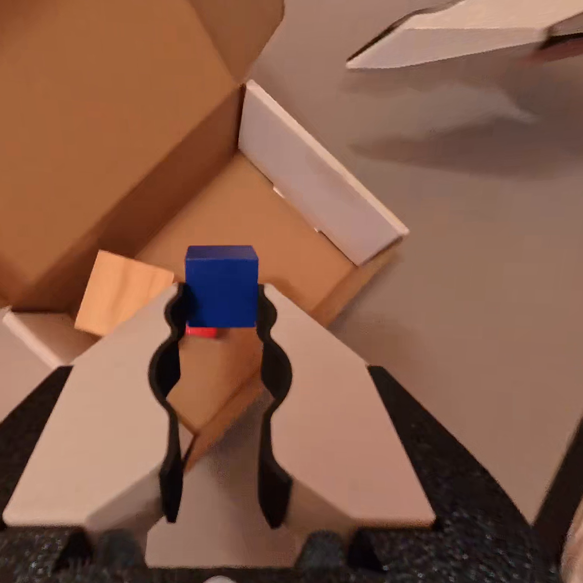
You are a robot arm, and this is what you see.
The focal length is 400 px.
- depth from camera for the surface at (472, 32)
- about 0.160 meters
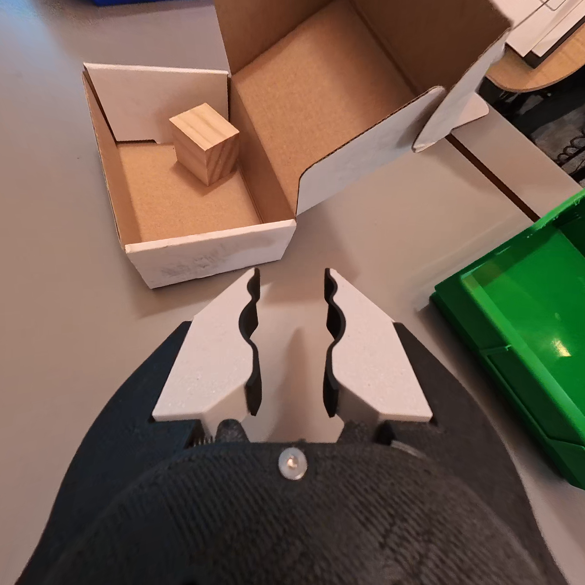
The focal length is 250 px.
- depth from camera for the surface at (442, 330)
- about 0.230 meters
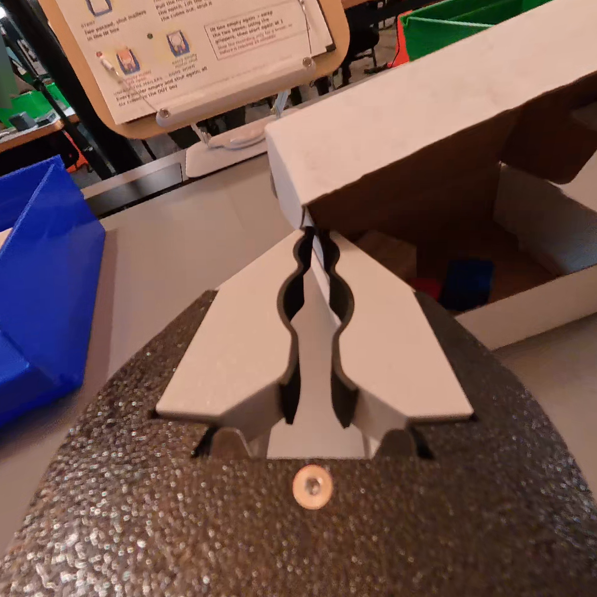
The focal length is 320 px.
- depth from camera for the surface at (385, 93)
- about 0.118 meters
